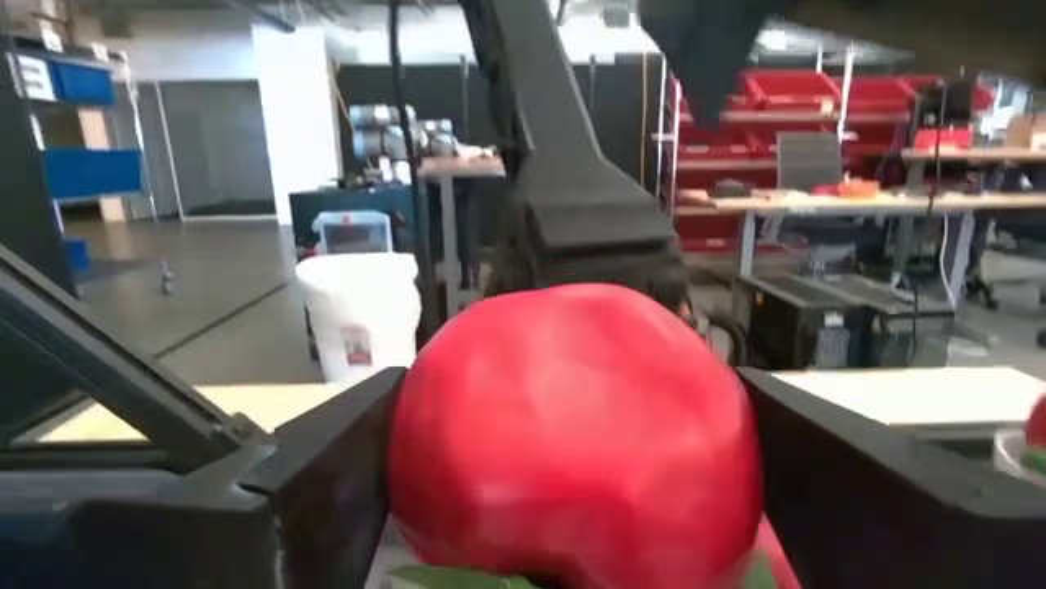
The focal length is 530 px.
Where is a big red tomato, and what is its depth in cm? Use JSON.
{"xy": [576, 450], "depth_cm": 7.4}
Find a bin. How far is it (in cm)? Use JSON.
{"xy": [357, 285], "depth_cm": 196.9}
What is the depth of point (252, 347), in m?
2.400
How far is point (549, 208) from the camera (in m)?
0.217
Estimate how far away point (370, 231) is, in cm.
218.9
